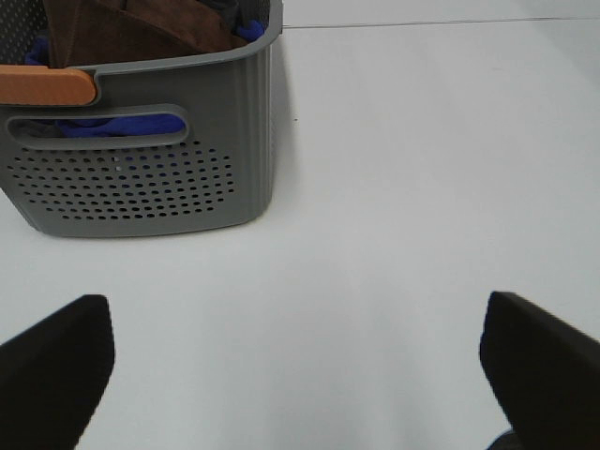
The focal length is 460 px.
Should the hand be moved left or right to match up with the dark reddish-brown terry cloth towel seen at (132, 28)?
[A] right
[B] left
[B] left
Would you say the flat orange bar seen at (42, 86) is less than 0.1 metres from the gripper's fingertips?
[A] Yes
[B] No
[B] No
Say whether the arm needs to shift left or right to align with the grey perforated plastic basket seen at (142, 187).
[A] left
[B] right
[A] left
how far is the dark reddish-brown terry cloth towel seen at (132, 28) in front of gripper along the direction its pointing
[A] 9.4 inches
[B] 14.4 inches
[B] 14.4 inches
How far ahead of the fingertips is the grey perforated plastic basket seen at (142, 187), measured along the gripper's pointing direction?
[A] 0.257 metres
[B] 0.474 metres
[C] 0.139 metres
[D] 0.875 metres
[A] 0.257 metres
